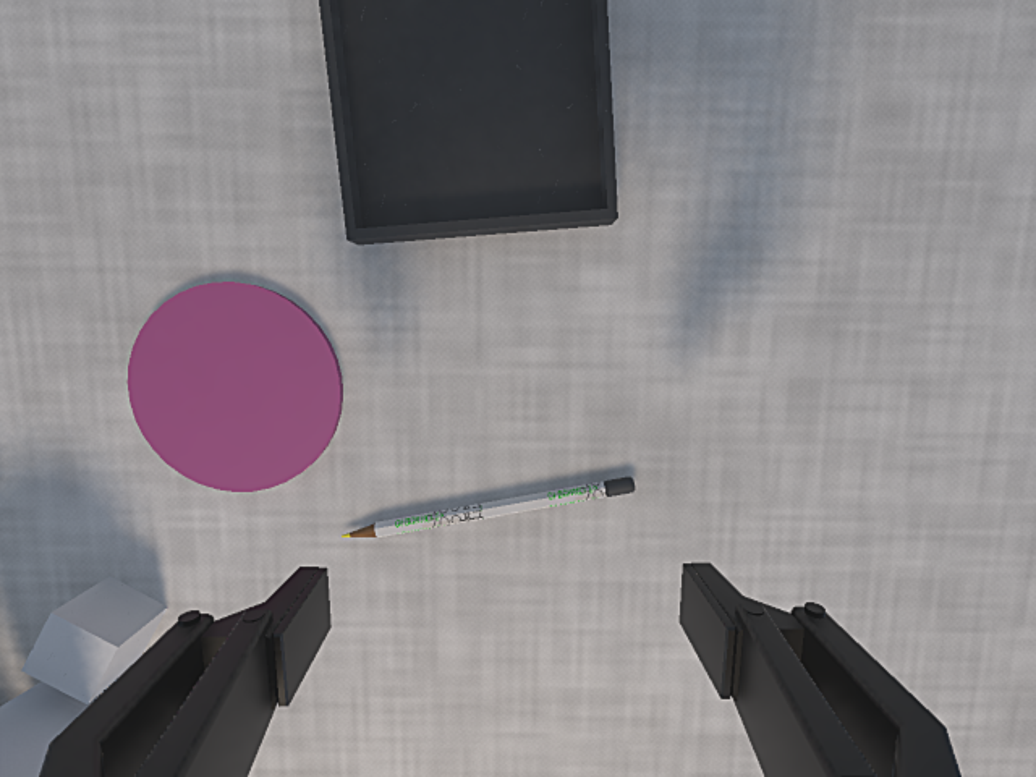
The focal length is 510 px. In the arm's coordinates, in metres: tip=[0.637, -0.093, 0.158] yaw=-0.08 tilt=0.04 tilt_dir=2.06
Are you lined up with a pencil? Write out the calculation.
Pencil: pixel (496, 509)
Going straight down, the gripper lands at: (510, 513)
Error right in the image: about -0.005 m
Error up in the image: about 0.002 m
Image right, in the arm's axes = (cos(yaw), sin(yaw)) = (cos(-0.08), sin(-0.08)) = (0.997, -0.080)
Image up, in the arm's axes = (-sin(yaw), cos(yaw)) = (0.080, 0.997)
Move = error right * image right + error up * image up = -0.005 * (0.997, -0.080) + 0.002 * (0.080, 0.997) = (-0.005, 0.002) m
New position = tip + move = (0.637, -0.093) + (-0.005, 0.002) = (0.632, -0.091) m
Distance to move = sqrt((-0.005)^2 + 0.002^2) = 0.005 m
Lined up (within 0.02 m)? 0.005 < 0.02, so yes
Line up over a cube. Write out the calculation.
Cube: pixel (94, 638)
Going straight down, the gripper lands at: (510, 513)
Error right in the image: about -0.163 m
Error up in the image: about -0.043 m
Image right, in the arm's axes = (cos(yaw), sin(yaw)) = (cos(-0.08), sin(-0.08)) = (0.997, -0.080)
Image up, in the arm's axes = (-sin(yaw), cos(yaw)) = (0.080, 0.997)
Move = error right * image right + error up * image up = -0.163 * (0.997, -0.080) + (-0.043) * (0.080, 0.997) = (-0.166, -0.030) m
New position = tip + move = (0.637, -0.093) + (-0.166, -0.030) = (0.471, -0.123) m
Distance to move = sqrt((-0.166)^2 + (-0.030)^2) = 0.169 m
Lined up before moving (within 0.02 m)? 0.169 >= 0.02, so no
